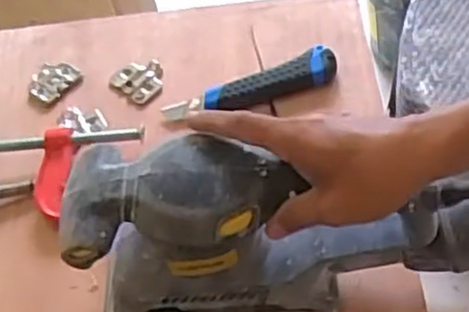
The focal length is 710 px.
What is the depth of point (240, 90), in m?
0.672
